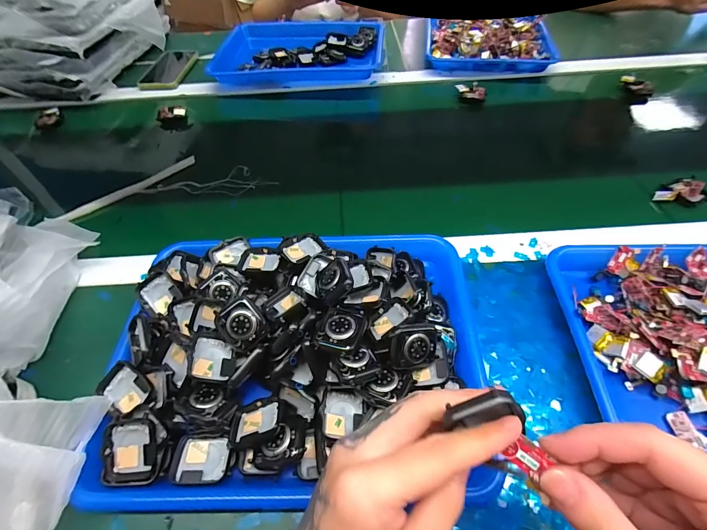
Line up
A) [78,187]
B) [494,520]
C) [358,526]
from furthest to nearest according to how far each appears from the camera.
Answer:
[78,187] → [494,520] → [358,526]

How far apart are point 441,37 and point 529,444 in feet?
2.47

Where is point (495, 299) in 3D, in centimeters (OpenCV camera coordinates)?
(15.1, 3.7, 36.7)

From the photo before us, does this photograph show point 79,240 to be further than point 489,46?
No

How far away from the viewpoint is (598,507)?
152 mm

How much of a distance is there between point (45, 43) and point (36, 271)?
48.0 cm

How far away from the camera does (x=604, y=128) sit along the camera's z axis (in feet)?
3.47

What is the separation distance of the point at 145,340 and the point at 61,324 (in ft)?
0.48

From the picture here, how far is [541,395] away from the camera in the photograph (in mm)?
307

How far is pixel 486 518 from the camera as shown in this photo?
25.7cm

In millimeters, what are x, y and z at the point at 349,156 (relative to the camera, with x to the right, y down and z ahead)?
(-13, -333, 1062)

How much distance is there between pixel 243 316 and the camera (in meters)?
0.30

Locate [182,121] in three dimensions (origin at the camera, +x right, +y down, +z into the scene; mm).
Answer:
(-301, -252, 608)

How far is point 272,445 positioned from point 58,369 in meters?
0.25

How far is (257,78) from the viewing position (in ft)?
2.11

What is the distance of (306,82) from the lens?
650 millimetres

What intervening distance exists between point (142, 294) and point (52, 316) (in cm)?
10.4

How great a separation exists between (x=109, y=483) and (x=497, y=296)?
379 mm

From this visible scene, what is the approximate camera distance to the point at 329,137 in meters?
1.01

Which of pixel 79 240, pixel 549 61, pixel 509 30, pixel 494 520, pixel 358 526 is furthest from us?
pixel 509 30

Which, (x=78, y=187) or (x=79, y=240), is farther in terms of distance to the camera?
(x=78, y=187)

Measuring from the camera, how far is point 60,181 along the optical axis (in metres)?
0.81

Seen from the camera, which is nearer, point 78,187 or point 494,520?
point 494,520
